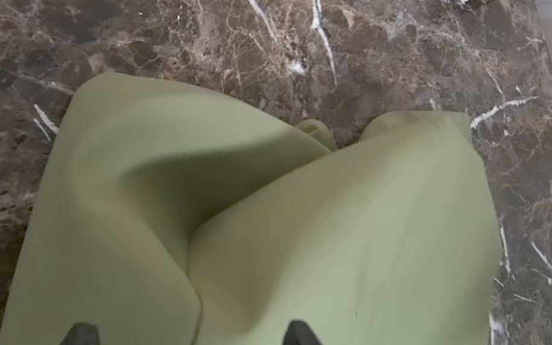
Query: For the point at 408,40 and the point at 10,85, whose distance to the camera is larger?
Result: point at 408,40
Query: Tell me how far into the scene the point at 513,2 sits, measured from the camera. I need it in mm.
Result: 557
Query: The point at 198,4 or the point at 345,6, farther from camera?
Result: point at 345,6
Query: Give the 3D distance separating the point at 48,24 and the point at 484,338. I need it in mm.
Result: 347
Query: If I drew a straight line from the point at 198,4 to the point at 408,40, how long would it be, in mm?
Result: 221
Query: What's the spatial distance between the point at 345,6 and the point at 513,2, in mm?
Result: 332
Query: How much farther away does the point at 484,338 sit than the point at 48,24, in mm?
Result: 168
